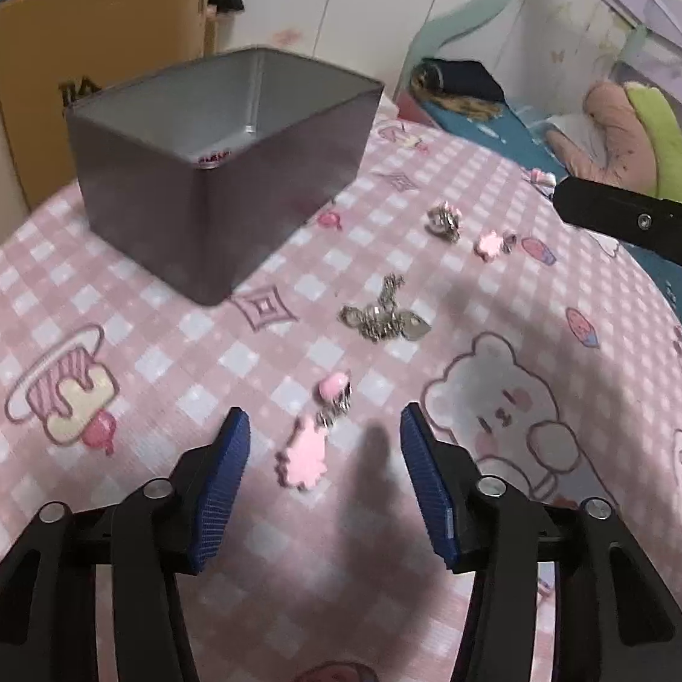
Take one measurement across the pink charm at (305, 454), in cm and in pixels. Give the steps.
Real span ≈ 1.5 cm
Edges: (287, 445), (326, 465)
Apparent span = √((326 − 287)² + (465 − 445)²) = 44 px
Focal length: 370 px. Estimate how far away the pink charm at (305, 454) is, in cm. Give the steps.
Depth = focal length × real span ÷ apparent span = 370 × 1.5 ÷ 44 = 12.6 cm
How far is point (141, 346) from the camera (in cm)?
13.6
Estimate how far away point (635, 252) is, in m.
0.959
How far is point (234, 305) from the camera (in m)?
0.156
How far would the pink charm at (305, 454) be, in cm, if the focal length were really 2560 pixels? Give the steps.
Depth = focal length × real span ÷ apparent span = 2560 × 1.5 ÷ 44 = 87.3 cm
